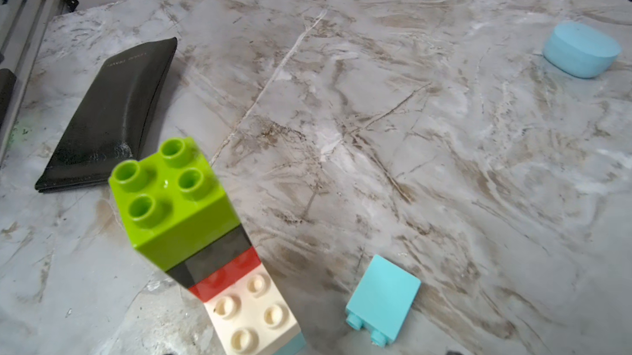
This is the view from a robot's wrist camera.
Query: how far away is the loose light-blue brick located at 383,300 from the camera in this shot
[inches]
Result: 6.8in.
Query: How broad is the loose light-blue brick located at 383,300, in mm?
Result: 32mm.
